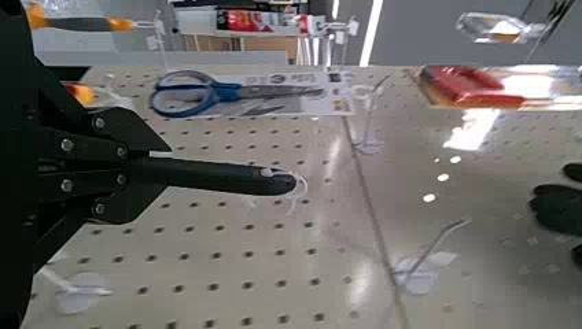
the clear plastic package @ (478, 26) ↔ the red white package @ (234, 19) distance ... 35.8 centimetres
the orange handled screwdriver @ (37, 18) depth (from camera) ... 39.9 centimetres
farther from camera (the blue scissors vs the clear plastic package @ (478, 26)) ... the clear plastic package
